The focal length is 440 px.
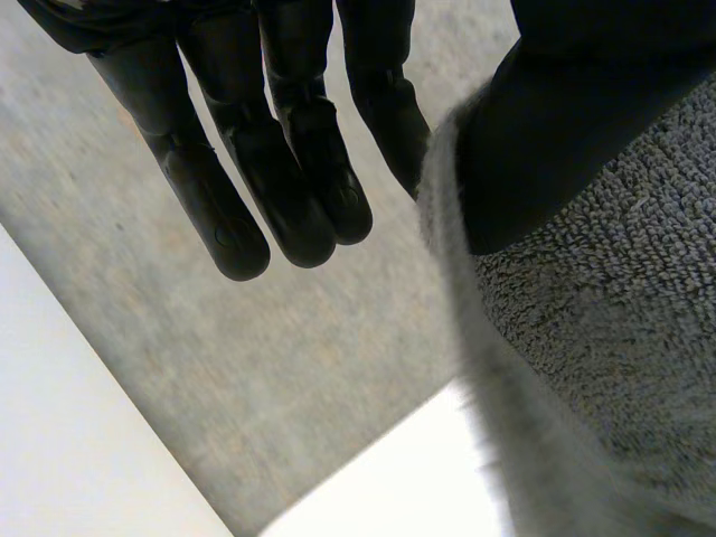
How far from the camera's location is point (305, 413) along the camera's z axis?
0.645 m

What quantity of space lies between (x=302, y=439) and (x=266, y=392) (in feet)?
0.287

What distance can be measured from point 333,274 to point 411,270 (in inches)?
4.68

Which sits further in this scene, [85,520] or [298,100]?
[85,520]

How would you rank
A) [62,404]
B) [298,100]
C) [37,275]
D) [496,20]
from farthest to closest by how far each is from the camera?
[496,20] > [37,275] > [62,404] > [298,100]

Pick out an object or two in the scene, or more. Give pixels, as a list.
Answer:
- towel (604, 337)

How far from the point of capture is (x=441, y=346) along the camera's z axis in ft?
2.225

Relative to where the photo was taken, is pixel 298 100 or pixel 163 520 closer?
pixel 298 100

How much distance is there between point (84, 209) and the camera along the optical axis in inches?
23.94

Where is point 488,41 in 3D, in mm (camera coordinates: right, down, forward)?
(209, -373, 705)

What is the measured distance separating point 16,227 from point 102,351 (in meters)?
0.206

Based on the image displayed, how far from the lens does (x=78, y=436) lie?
48.4 centimetres

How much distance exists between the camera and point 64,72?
60.9cm

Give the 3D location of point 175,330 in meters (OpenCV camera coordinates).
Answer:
(-0.261, 0.083, 0.622)

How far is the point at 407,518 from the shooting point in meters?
0.435

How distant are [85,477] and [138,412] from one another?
14.9cm

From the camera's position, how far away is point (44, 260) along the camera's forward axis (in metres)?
0.599

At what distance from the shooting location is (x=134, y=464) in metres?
0.524
